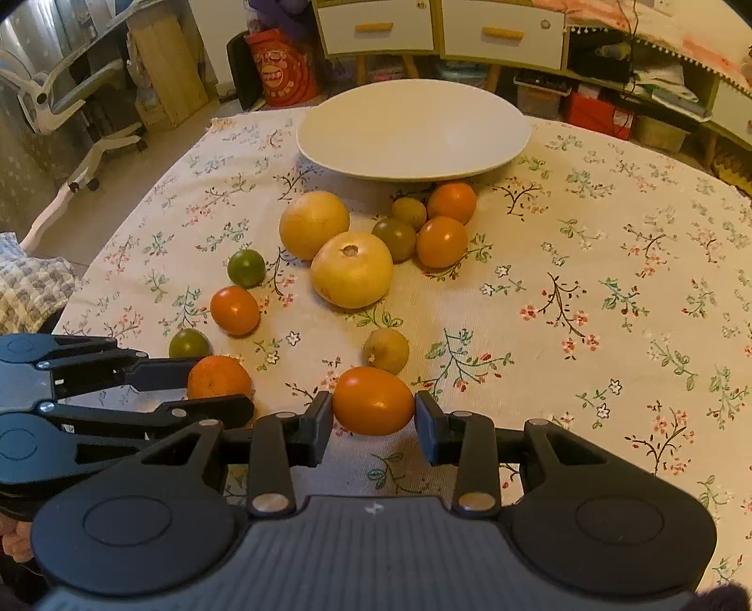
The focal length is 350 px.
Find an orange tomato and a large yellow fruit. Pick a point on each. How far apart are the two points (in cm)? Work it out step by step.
Orange tomato: at (372, 402), depth ≈ 13.4 cm
Large yellow fruit: at (351, 270), depth ≈ 20.2 cm
Difference in the image plane ≈ 6.2 cm
Depth difference = 20.2 - 13.4 = 6.8 cm
Total distance = √(difference in the image plane² + depth difference²) = √(6.2² + 6.8²) = 9.2 cm
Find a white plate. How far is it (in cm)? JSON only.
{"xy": [411, 128], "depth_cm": 32.5}
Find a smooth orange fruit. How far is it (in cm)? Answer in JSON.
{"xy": [455, 200], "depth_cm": 22.9}
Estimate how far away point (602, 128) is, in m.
0.825
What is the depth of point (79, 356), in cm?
13.4
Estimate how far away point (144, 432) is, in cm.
11.0
